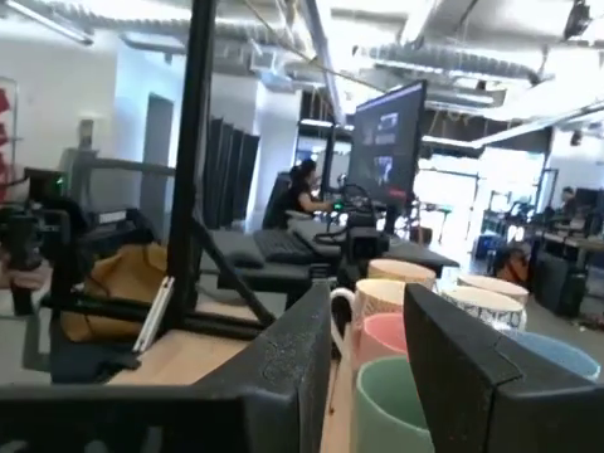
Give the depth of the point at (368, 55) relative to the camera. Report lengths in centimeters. 478.3 cm
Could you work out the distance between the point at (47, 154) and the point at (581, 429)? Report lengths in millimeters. 5444 mm
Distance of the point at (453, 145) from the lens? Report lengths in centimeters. 546.0 cm
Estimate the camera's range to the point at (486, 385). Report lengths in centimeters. 6.0 cm
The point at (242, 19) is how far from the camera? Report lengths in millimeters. 4580 mm
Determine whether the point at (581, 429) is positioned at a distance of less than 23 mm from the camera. no
